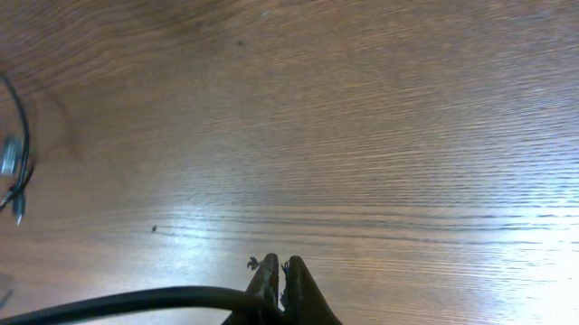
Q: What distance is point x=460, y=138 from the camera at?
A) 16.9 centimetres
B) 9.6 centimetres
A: A) 16.9 centimetres
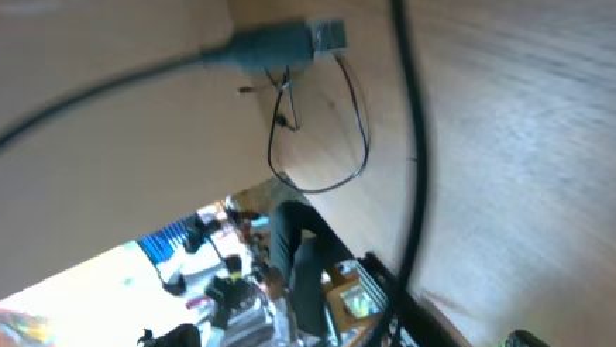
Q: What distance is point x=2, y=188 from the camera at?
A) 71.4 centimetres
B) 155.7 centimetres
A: A) 71.4 centimetres
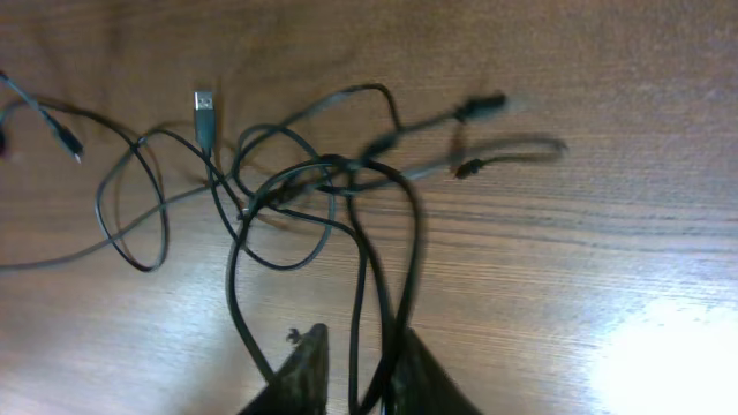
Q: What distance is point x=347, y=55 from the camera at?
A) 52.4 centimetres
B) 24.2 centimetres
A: B) 24.2 centimetres
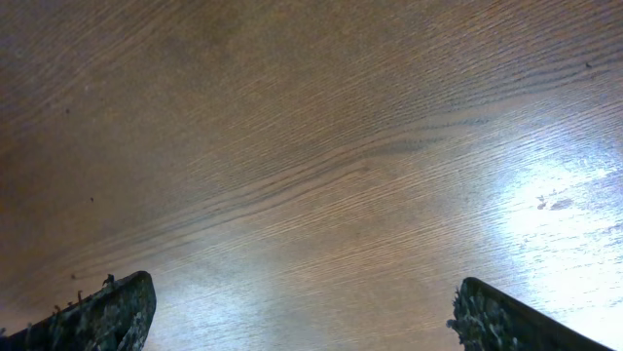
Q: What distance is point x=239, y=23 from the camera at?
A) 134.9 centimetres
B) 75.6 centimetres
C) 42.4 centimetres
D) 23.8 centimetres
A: D) 23.8 centimetres
